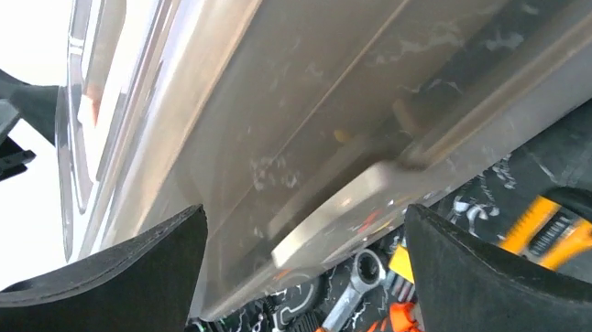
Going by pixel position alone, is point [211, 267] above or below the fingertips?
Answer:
Below.
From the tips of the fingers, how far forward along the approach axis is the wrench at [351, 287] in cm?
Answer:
Approximately 5.8cm.
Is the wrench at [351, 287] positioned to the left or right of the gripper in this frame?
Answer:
Right.
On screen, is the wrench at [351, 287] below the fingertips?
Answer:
Yes.
